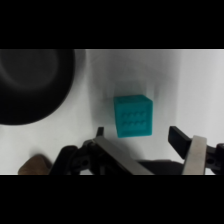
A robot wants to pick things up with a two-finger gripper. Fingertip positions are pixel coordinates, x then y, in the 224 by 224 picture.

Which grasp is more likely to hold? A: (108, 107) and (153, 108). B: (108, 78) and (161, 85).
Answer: A

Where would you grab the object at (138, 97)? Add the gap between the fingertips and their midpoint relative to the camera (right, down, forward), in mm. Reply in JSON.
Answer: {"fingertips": [[114, 132], [149, 93]], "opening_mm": 87, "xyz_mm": [32, 0, 205]}

